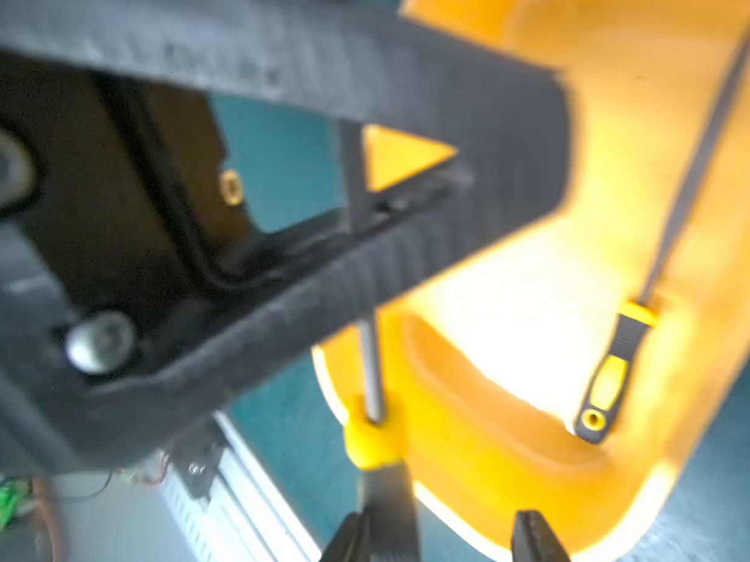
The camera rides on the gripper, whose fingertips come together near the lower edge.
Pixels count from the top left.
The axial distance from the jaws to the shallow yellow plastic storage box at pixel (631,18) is 6 inches.
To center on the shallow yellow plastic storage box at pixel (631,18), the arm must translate right.
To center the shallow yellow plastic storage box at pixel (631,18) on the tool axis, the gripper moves 4 inches to the right and 5 inches up.
